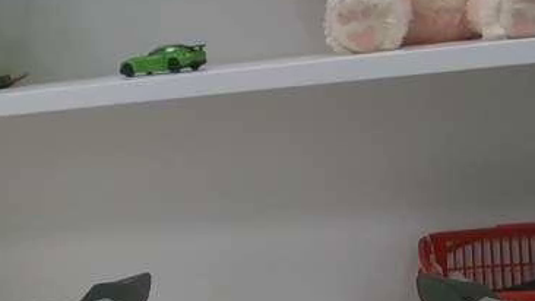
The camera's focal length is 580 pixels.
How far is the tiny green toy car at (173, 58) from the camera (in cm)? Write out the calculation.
Physical span ≈ 7.8 cm
Edges: (122, 64), (206, 55)
Apparent span = sqrt((206 - 122)^2 + (64 - 55)^2) = 84 px
Distance from the camera = focal length * physical span / apparent span = 580 * 7.8 / 84 = 53.9 cm
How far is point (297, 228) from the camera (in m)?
0.722
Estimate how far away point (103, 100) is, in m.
0.466
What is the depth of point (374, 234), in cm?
71.2
